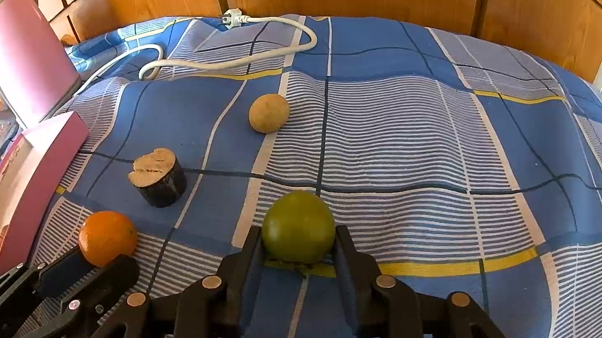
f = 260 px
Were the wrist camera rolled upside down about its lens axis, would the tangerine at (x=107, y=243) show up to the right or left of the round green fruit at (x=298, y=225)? right
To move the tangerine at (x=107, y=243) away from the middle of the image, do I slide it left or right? left
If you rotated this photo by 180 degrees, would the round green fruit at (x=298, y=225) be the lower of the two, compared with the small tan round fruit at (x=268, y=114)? no
